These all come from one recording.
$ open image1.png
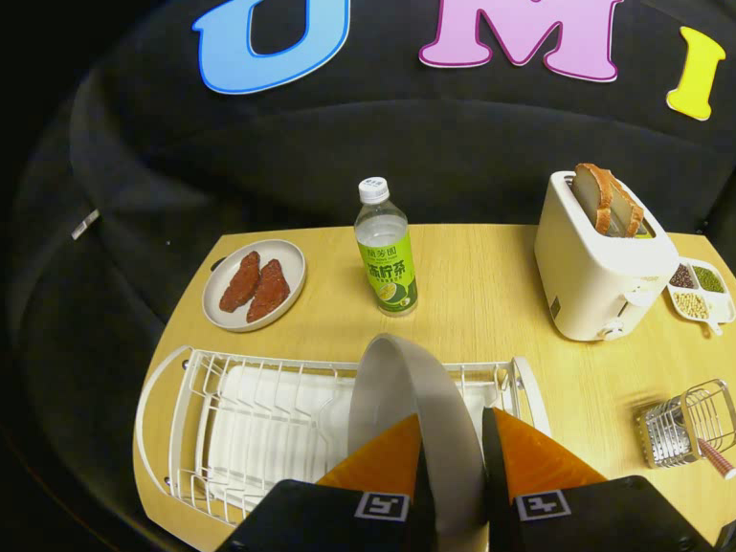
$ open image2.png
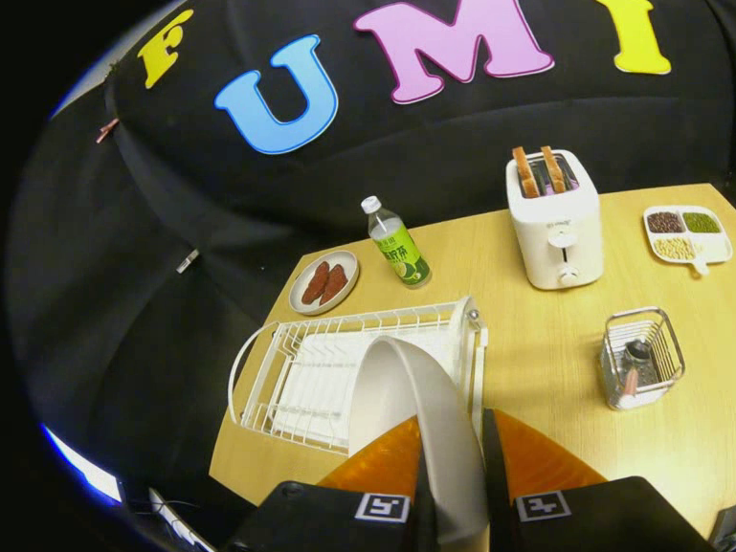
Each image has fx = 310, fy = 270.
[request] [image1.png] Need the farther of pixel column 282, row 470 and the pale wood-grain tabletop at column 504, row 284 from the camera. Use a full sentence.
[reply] Out of pixel column 282, row 470 and the pale wood-grain tabletop at column 504, row 284, the one further from the camera is the pale wood-grain tabletop at column 504, row 284.
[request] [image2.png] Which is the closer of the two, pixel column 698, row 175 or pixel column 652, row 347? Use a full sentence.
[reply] The nearer to the camera, of pixel column 698, row 175 and pixel column 652, row 347, is pixel column 652, row 347.
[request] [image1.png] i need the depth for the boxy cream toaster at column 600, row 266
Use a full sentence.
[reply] Seen from the camera, the boxy cream toaster at column 600, row 266 lies at a depth of 9 in.
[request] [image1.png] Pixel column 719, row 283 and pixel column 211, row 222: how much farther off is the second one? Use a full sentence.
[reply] Relative to pixel column 719, row 283, pixel column 211, row 222 is further back by 15 in.
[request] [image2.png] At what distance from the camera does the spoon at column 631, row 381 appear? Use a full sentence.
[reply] The camera sees the spoon at column 631, row 381 at a depth of 9 in.
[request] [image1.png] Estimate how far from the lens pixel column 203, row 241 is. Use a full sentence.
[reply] The depth of pixel column 203, row 241 is 28 in.
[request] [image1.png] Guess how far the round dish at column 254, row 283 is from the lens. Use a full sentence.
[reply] Along the camera's viewing axis, the round dish at column 254, row 283 is 19 in out.
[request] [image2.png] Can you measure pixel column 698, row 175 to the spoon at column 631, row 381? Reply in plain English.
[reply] Straight-line distance, pixel column 698, row 175 to the spoon at column 631, row 381: 30 in.
